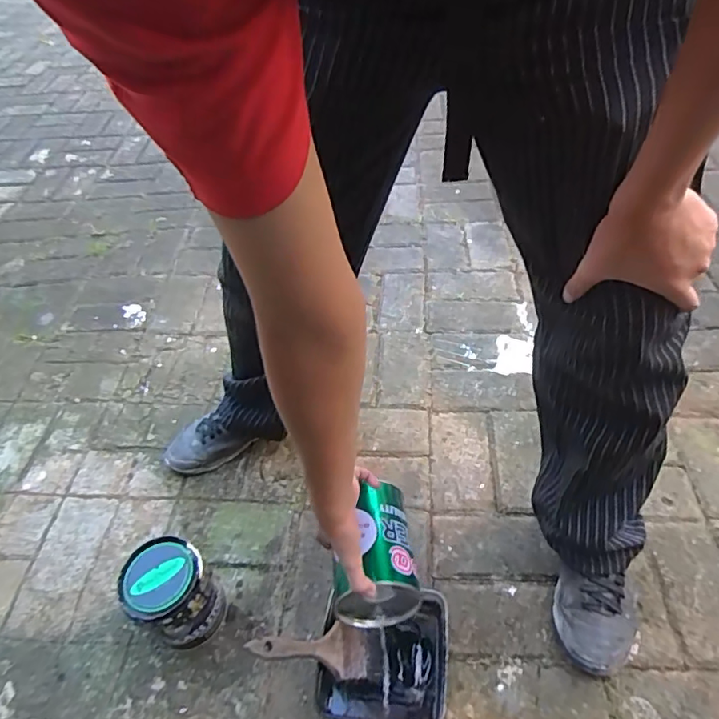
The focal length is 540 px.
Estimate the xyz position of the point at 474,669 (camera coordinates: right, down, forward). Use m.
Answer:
(0.152, 0.411, 0.712)

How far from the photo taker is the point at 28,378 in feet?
3.802

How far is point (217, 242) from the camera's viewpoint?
1.484 m

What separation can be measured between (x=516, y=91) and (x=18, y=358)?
120.0 centimetres

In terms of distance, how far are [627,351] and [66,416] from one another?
1.029 m

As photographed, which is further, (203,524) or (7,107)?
(7,107)

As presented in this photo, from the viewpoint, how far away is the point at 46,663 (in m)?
0.756

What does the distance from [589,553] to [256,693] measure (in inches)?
18.68

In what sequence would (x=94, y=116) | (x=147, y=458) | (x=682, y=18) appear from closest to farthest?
1. (x=682, y=18)
2. (x=147, y=458)
3. (x=94, y=116)

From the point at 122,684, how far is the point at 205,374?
588 mm

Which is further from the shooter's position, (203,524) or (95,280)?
(95,280)

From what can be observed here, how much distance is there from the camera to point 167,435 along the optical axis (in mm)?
1035

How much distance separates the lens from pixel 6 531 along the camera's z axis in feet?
2.960

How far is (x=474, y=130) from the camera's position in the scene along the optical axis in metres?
0.469

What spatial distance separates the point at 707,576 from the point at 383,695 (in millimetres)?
495

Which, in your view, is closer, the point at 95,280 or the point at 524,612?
the point at 524,612

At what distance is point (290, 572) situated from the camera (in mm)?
819

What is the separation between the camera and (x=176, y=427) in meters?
1.042

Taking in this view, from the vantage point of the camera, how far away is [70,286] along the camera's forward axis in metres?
1.394

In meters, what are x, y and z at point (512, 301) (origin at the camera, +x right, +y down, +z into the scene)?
(0.353, -0.134, 1.236)

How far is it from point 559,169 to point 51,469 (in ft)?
3.195

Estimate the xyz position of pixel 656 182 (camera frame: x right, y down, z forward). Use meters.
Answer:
(0.211, -0.126, 0.383)

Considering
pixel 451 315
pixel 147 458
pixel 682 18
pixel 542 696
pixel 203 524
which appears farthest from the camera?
pixel 451 315
